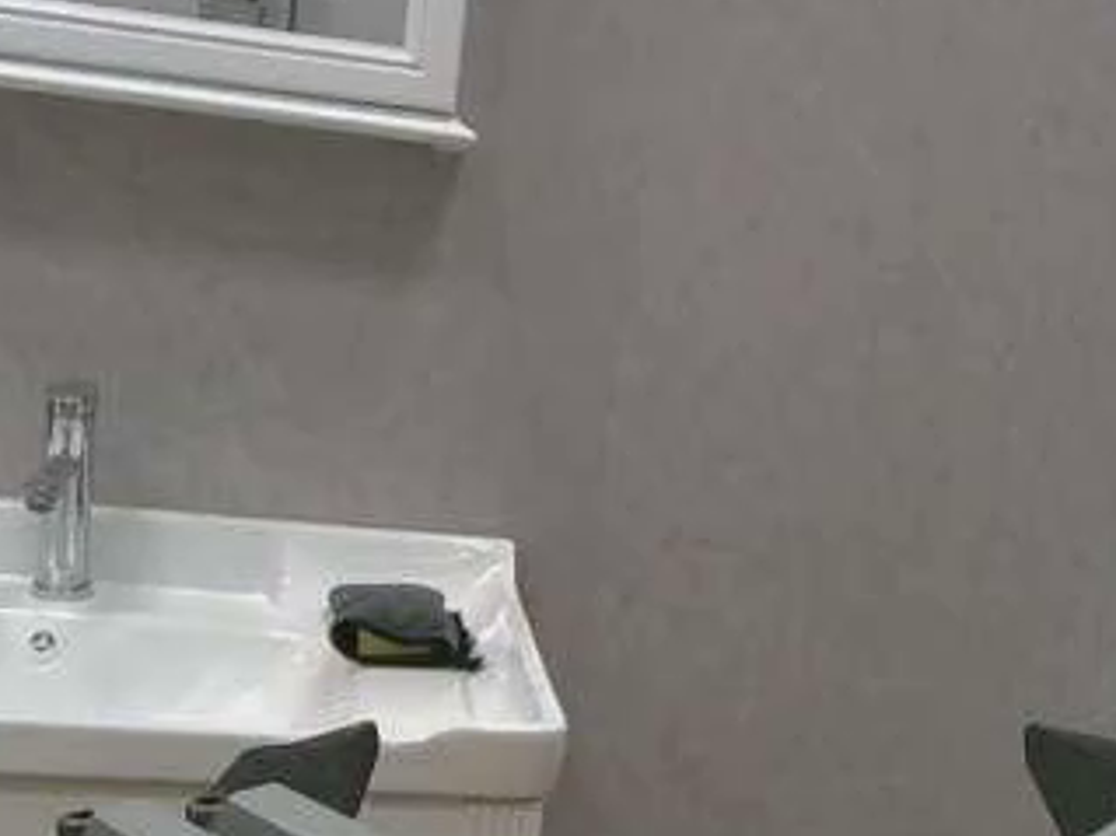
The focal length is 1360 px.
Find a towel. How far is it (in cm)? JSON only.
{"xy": [397, 624], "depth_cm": 110.0}
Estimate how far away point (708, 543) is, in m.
1.344
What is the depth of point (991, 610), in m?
1.399
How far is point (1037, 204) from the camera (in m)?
1.342
